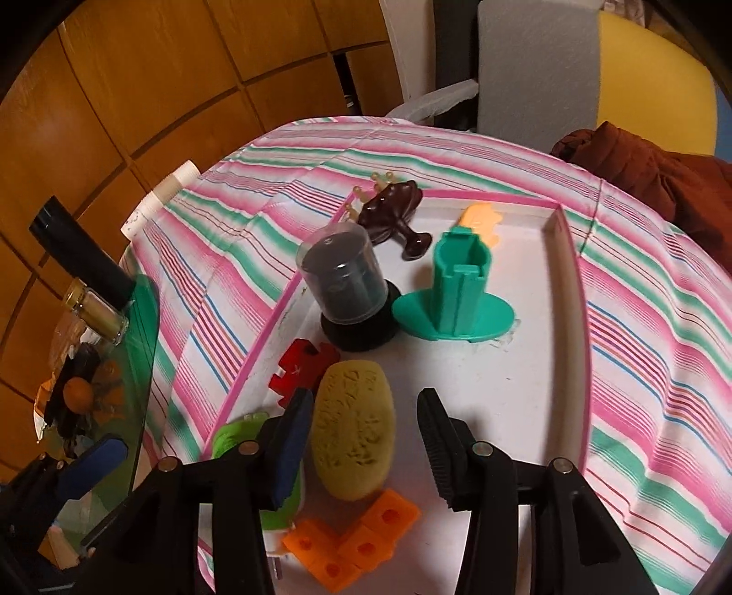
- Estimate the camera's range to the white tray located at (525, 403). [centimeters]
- 13.0 centimeters
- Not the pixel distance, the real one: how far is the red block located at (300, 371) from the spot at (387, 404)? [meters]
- 0.059 meters
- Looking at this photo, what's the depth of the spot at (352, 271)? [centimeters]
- 13.9 centimeters
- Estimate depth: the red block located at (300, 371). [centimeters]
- 16.2 centimeters
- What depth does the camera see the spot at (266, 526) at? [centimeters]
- 10.1 centimeters
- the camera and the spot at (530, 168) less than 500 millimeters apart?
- yes
